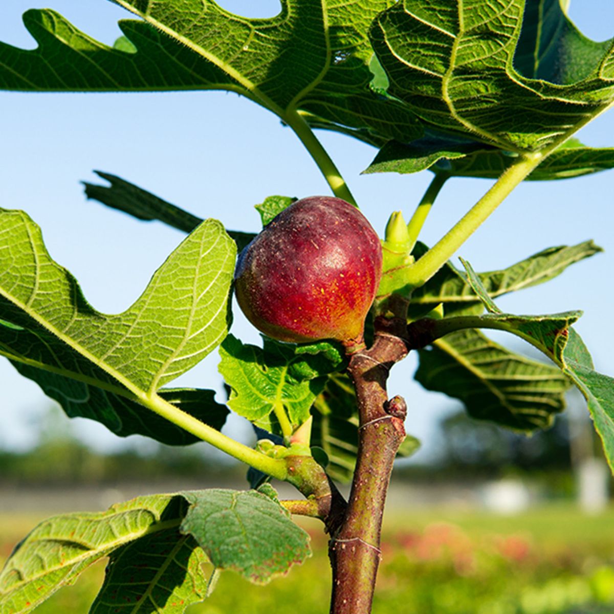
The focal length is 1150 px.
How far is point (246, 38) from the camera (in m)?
0.361
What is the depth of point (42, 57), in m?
0.390
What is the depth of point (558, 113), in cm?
35.1
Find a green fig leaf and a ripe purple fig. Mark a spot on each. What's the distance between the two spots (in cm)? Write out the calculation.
Green fig leaf: pixel (128, 409), depth ~ 39.2 cm
Ripe purple fig: pixel (310, 273), depth ~ 33.1 cm
Gap across the image ~ 7.6 cm
Depth gap = 39.2 - 33.1 = 6.1 cm
Total distance = sqrt(gap across the image**2 + depth gap**2) = sqrt(7.6**2 + 6.1**2) = 9.7 cm
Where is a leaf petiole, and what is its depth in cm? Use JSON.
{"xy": [216, 437], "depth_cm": 35.1}
